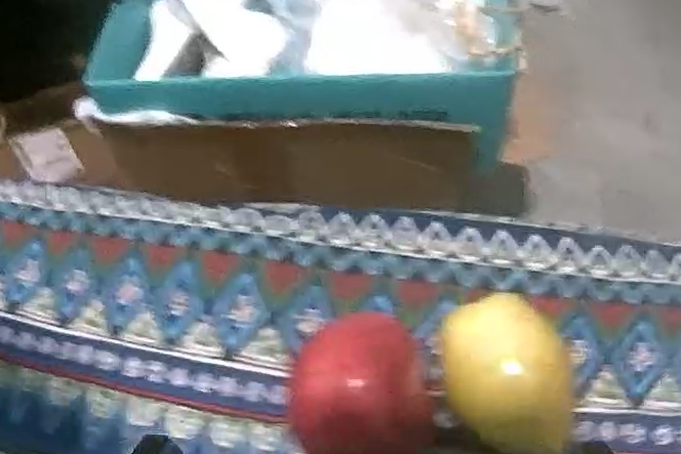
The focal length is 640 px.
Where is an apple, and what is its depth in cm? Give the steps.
Pixel: (360, 404)
Edges: (286, 410), (425, 382)
Apparent size = sqrt((425 - 286)**2 + (410 - 382)**2) = 142 px
Actual size ~ 6.0 cm
Distance = focal length * actual size / apparent size = 640 * 6.0 / 142 = 27.0 cm
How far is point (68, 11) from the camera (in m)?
0.594
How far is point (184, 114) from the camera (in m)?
0.480
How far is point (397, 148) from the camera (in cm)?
51.6
